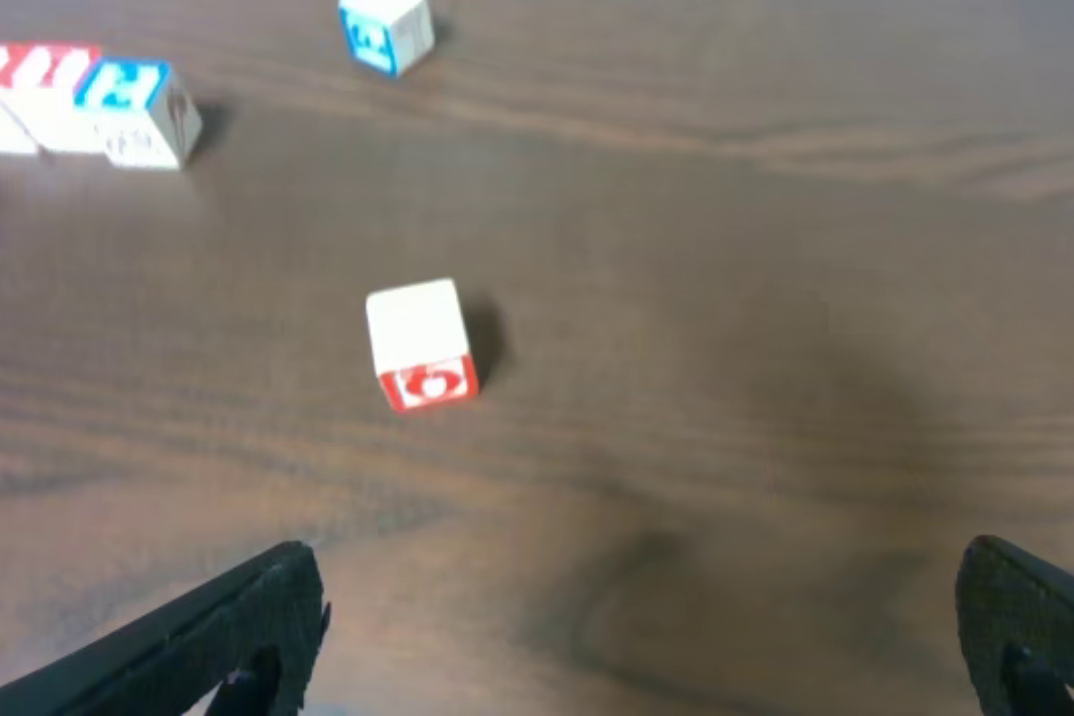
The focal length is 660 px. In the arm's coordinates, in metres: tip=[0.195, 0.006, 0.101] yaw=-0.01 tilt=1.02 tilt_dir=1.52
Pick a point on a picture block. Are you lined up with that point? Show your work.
Picture block: pixel (133, 99)
Going straight down, the gripper lands at: (600, 685)
Error right in the image ~ -0.195 m
Error up in the image ~ 0.201 m
Image right, in the arm's axes = (cos(yaw), sin(yaw)) = (cos(-0.01), sin(-0.01)) = (1.000, -0.010)
Image up, in the arm's axes = (-sin(yaw), cos(yaw)) = (0.010, 1.000)
Move = error right * image right + error up * image up = -0.195 * (1.000, -0.010) + 0.201 * (0.010, 1.000) = (-0.193, 0.203) m
Target = tip + move = (0.195, 0.006) + (-0.193, 0.203) = (0.002, 0.209) m
Distance to move = sqrt((-0.193)**2 + 0.203**2) = 0.280 m
Lined up (within 0.02 m)? 0.280 >= 0.02, so no
